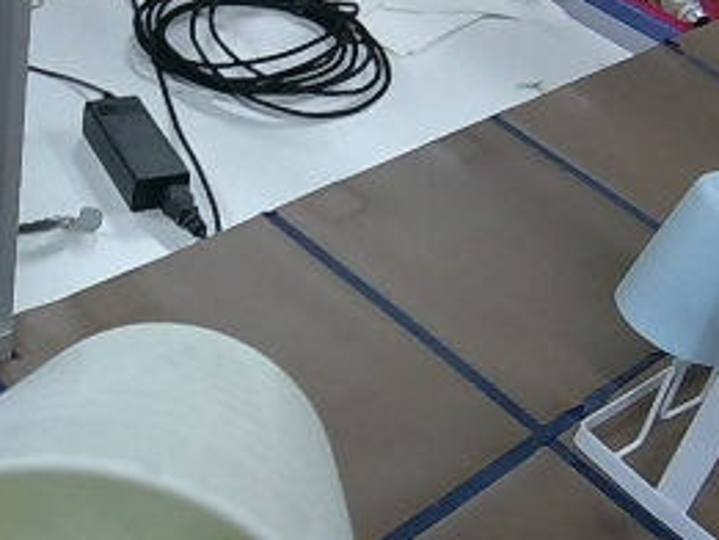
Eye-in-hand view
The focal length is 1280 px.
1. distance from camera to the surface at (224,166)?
99.9 cm
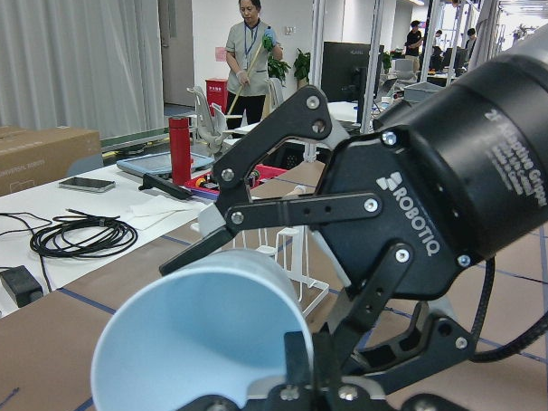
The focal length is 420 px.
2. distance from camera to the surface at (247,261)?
18.1 cm
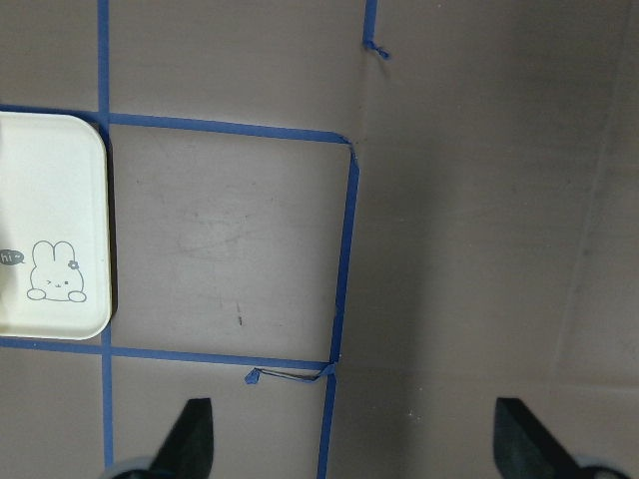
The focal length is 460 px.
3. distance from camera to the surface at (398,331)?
48.8 cm
